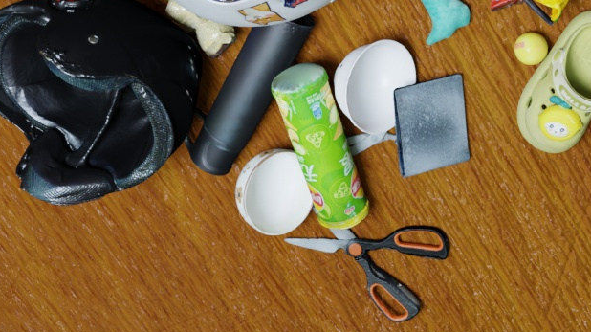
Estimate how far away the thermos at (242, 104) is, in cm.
113.0
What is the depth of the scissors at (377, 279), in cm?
120.6
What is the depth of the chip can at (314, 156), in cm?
111.4
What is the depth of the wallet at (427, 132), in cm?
111.3
